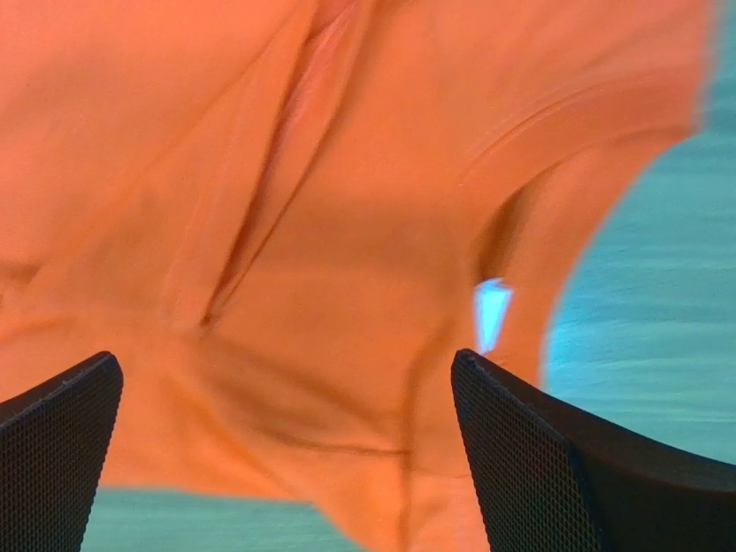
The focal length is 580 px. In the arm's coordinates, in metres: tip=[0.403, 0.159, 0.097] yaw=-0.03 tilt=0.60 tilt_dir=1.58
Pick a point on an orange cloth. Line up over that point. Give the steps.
Orange cloth: at (179, 167)
Going straight down, the gripper lands at: (298, 284)
Error right in the image ≈ -0.044 m
Error up in the image ≈ 0.047 m
Image right, in the arm's axes = (cos(yaw), sin(yaw)) = (cos(-0.03), sin(-0.03)) = (1.000, -0.030)
Image up, in the arm's axes = (-sin(yaw), cos(yaw)) = (0.030, 1.000)
Move = error right × image right + error up × image up = -0.044 × (1.000, -0.030) + 0.047 × (0.030, 1.000) = (-0.043, 0.048) m
Target = tip + move = (0.403, 0.159) + (-0.043, 0.048) = (0.360, 0.207) m
Length of the move = √((-0.043)² + 0.048²) = 0.064 m
Already lined up (within 0.02 m)? 0.064 ≥ 0.02, so no
